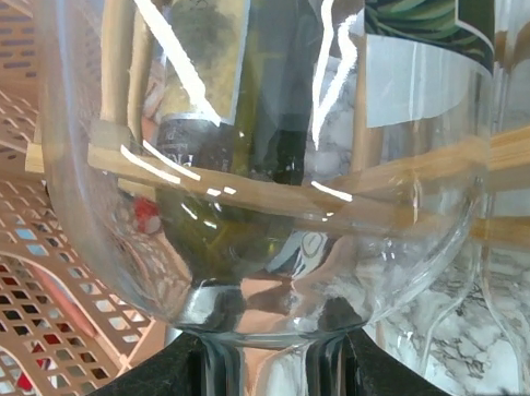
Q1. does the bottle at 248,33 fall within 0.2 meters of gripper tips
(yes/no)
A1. yes

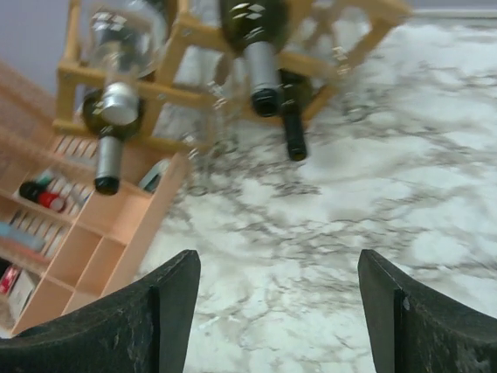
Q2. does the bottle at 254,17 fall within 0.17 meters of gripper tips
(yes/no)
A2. no

